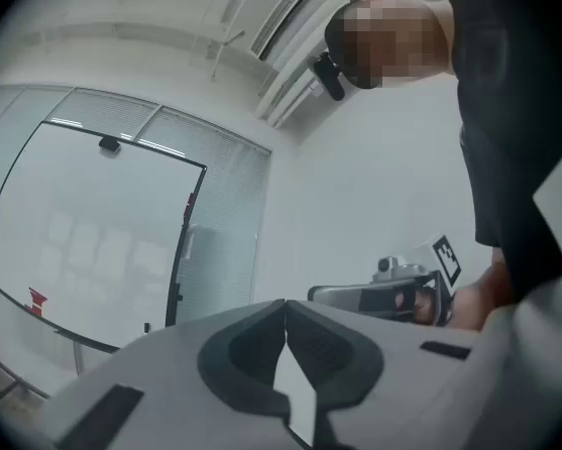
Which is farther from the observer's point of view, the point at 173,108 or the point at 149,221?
the point at 173,108

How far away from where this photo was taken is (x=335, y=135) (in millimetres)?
1121

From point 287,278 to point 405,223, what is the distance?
2.839 feet

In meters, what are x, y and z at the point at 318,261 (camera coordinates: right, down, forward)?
(0.239, 0.237, 0.942)

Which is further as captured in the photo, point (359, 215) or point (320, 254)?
point (320, 254)

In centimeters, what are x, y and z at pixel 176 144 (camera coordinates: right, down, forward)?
(-81.1, -61.8, 96.3)

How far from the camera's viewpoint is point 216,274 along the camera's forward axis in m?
0.906

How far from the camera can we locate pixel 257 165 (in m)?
1.292

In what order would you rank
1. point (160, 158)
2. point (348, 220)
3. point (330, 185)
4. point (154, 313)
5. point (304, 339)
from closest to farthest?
1. point (304, 339)
2. point (154, 313)
3. point (160, 158)
4. point (348, 220)
5. point (330, 185)

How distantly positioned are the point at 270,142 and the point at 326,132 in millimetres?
545

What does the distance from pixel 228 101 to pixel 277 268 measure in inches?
66.63

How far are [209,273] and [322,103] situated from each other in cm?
200.3

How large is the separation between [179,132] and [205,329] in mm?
1455

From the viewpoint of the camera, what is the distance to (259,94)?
151.3cm

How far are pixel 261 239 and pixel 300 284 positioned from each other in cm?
42.2

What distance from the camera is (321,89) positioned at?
1.114m

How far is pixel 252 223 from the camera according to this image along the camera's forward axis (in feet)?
3.698

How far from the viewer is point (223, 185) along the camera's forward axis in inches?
42.75

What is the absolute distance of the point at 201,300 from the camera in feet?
2.683

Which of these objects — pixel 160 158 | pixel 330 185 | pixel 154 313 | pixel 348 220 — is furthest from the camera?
pixel 330 185

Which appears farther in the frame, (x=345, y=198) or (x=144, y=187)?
(x=345, y=198)

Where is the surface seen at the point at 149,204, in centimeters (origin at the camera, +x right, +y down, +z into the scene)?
(-57.7, -9.1, 54.9)

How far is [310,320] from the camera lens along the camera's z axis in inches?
3.13
